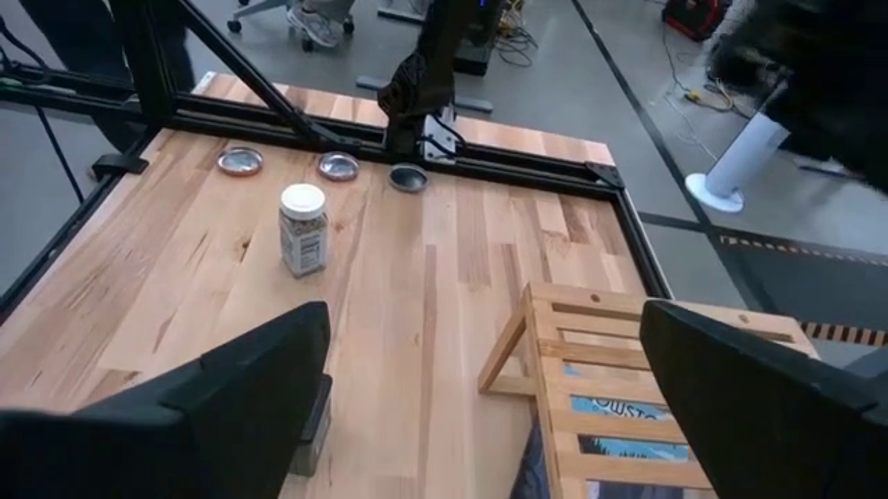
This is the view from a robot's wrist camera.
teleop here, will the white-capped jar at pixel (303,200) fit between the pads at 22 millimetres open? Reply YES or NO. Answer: NO
